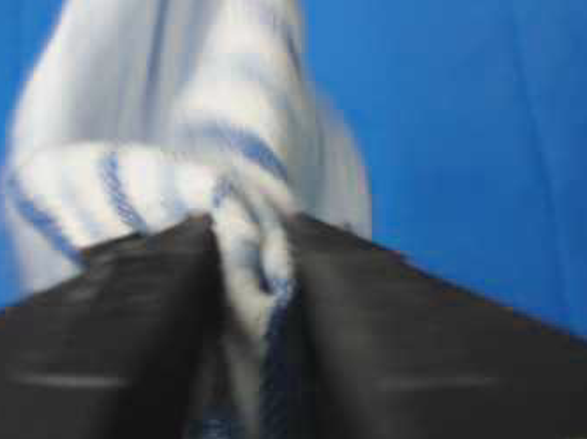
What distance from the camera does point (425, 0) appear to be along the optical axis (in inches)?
26.42

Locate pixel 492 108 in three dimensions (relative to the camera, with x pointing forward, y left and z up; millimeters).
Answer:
(638, -110, 62)

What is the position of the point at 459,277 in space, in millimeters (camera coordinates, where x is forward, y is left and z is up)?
(586, -84, -29)

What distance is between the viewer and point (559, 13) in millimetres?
674

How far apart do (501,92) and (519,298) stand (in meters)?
0.13

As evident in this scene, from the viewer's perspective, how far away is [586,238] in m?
0.60

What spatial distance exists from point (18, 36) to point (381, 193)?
0.22m

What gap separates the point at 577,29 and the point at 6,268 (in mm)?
351

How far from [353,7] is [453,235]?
15.5 centimetres

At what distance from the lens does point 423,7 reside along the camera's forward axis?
66.8 cm

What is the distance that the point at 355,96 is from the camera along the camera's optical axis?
0.64 meters

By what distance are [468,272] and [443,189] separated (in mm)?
49

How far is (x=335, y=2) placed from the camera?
2.183ft

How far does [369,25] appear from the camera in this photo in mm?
659

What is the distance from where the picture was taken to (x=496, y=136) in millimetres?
629

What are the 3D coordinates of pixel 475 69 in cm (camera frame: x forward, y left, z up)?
(65.0, -10.3, 8.5)

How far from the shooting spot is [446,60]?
65.1 cm
